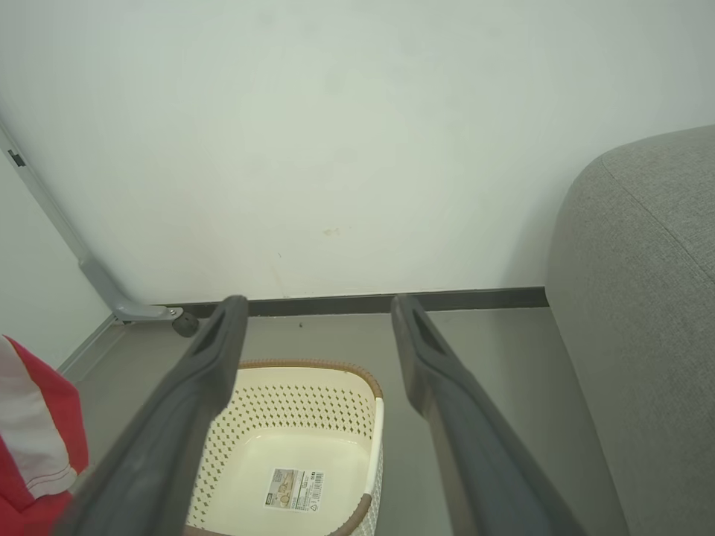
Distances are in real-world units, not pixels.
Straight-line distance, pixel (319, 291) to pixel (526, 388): 17 inches.
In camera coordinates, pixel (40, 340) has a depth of 29 inches.
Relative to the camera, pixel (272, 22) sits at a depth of 21 inches.
